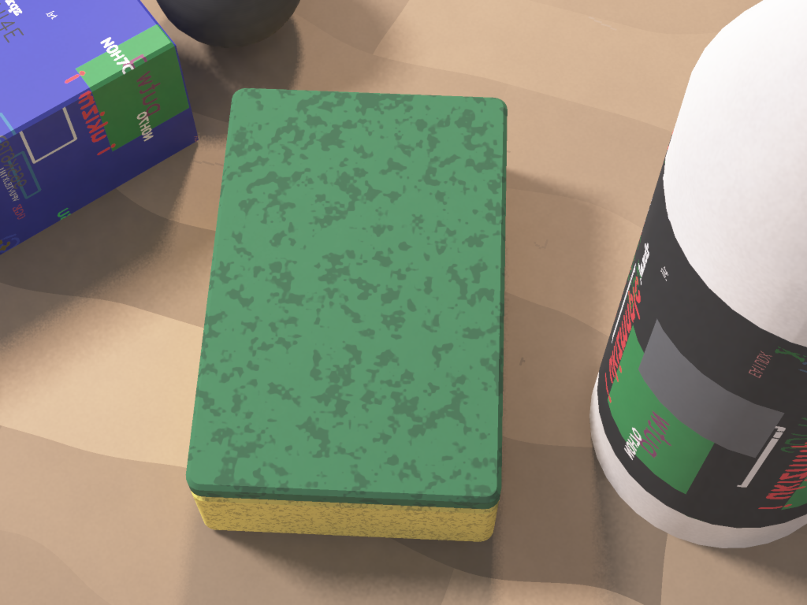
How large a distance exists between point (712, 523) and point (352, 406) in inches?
3.14

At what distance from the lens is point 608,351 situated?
290mm

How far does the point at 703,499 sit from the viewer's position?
28.3cm

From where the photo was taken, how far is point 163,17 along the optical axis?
37.2cm

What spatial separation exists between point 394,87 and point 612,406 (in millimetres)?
115

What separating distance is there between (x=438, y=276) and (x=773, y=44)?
12.0cm

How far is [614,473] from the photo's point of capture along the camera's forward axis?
0.307 meters

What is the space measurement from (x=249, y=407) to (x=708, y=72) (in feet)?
0.408

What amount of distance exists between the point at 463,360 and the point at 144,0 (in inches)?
5.84

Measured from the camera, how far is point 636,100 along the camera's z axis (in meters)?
0.360

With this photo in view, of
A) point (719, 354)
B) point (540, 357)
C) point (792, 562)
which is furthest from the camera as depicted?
point (540, 357)

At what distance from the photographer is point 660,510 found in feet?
0.984

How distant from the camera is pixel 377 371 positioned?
29.3 centimetres

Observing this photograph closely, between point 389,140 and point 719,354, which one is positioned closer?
point 719,354

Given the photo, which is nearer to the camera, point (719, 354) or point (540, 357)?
point (719, 354)

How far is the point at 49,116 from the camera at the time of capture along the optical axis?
0.310m

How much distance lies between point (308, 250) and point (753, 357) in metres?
0.114

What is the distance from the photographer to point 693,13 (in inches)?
14.67

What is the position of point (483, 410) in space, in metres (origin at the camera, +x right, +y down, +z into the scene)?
(0.017, 0.022, 0.289)

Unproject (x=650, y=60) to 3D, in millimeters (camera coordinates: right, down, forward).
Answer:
(65, -64, 366)

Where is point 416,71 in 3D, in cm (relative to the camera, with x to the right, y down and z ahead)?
(0.3, -6.1, 36.4)

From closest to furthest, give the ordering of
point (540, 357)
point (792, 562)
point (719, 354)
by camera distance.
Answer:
point (719, 354) → point (792, 562) → point (540, 357)
